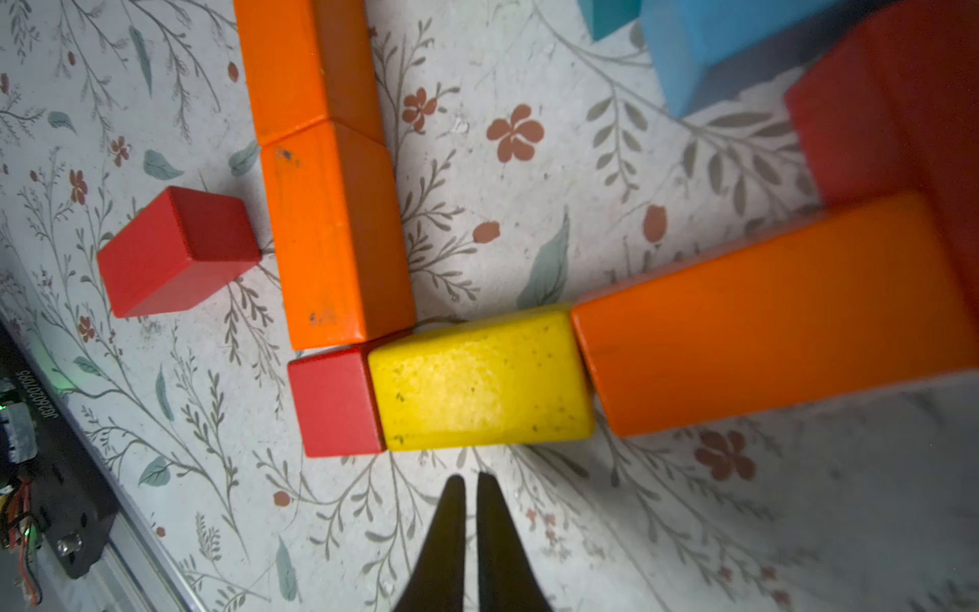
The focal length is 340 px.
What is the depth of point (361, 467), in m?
0.139
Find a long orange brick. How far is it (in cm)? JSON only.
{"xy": [831, 311], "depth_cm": 6.2}
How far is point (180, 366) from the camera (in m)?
0.175
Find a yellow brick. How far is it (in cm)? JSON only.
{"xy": [474, 383], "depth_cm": 8.7}
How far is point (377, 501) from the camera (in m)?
0.138
